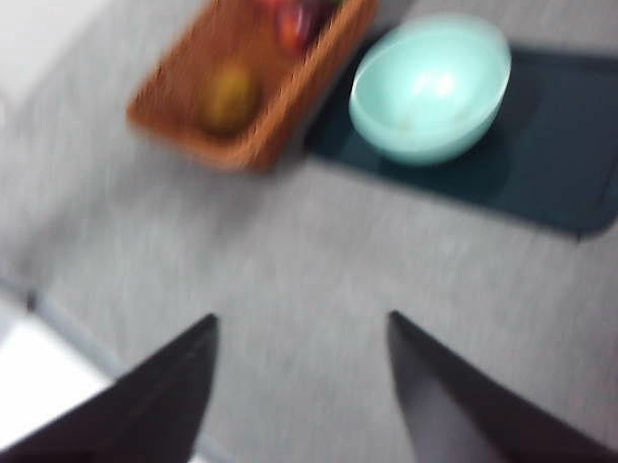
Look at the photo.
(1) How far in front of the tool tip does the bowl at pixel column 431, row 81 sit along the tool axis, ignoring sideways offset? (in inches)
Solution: 12.9 inches
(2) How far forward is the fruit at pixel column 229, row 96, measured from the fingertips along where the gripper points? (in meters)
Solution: 0.369 meters
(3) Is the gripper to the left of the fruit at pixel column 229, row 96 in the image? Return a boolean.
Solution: False
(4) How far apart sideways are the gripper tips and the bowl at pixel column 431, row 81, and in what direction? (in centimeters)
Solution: Right by 11.8 centimeters
